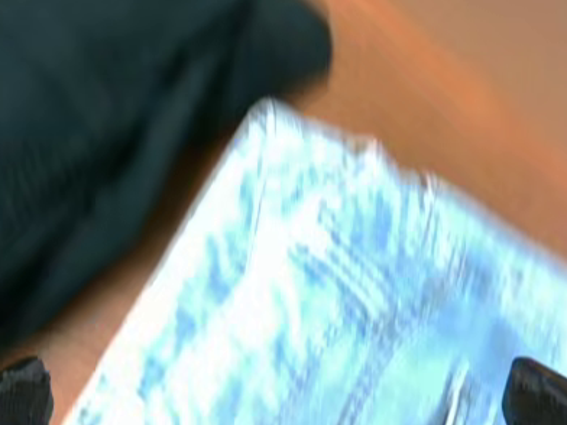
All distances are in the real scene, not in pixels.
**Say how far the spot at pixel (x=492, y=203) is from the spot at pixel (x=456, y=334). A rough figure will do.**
10 cm or so.

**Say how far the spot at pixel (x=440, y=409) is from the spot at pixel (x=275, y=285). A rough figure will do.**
11 cm or so.

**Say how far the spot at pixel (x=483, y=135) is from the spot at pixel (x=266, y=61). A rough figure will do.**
18 cm or so.

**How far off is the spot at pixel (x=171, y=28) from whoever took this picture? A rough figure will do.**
It's about 18 cm away.

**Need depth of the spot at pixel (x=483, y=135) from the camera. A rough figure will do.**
Depth: 32 cm.

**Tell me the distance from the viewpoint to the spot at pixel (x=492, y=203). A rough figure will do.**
30 cm, roughly.

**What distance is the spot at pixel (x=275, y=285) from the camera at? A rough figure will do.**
It's 23 cm away.

